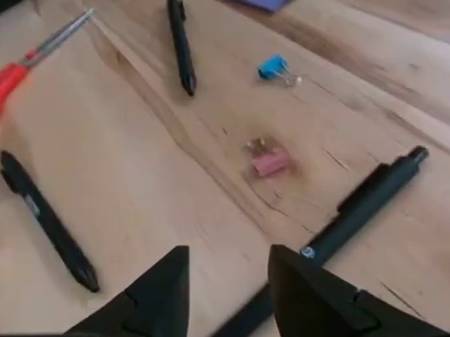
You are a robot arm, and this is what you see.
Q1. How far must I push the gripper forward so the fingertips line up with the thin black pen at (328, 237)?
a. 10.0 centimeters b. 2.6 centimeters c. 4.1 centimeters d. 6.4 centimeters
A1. b

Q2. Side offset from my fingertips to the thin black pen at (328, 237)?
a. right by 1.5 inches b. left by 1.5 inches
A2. a

